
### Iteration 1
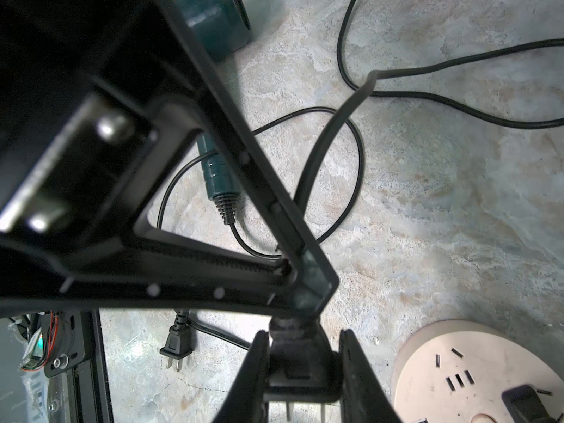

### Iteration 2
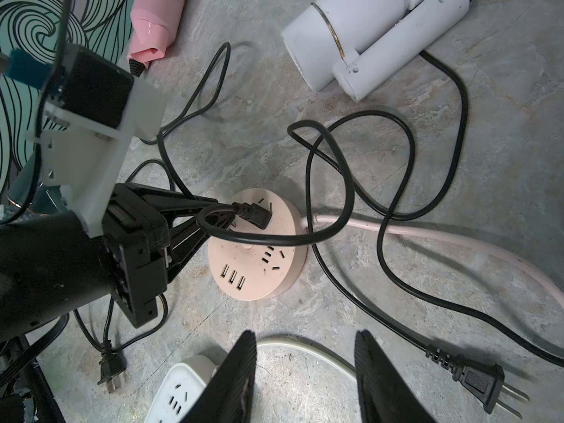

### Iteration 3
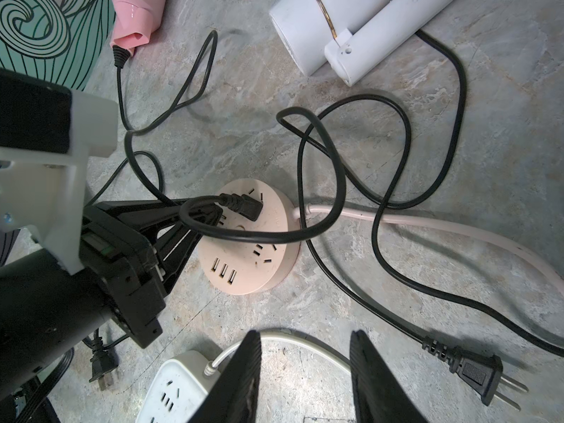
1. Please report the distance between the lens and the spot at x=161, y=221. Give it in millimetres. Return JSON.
{"estimate_mm": 176}
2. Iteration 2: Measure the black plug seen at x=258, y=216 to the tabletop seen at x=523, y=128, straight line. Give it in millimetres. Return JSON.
{"estimate_mm": 240}
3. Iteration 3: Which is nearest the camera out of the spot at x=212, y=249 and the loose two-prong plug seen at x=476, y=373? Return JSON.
{"estimate": "loose two-prong plug seen at x=476, y=373"}
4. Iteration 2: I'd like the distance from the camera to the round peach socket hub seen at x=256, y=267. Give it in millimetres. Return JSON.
{"estimate_mm": 238}
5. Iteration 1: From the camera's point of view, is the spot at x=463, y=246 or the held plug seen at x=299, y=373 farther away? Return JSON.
{"estimate": "spot at x=463, y=246"}
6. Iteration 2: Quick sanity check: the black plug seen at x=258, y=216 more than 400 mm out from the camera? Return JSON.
{"estimate": false}
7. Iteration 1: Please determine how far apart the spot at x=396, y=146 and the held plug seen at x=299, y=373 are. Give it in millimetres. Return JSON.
{"estimate_mm": 204}
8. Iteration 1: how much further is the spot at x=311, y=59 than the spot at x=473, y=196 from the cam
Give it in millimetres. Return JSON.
{"estimate_mm": 80}
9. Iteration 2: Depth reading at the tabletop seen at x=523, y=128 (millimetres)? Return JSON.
{"estimate_mm": 183}
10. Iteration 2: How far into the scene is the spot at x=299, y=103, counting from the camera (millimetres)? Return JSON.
{"estimate_mm": 291}
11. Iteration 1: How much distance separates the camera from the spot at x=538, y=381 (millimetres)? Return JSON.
{"estimate_mm": 137}
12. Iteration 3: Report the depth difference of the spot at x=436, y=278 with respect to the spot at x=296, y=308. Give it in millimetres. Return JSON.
{"estimate_mm": -48}
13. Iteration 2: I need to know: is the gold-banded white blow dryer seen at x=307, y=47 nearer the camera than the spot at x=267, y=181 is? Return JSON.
{"estimate": true}
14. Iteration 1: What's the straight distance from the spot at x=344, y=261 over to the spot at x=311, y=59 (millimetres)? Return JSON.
{"estimate_mm": 213}
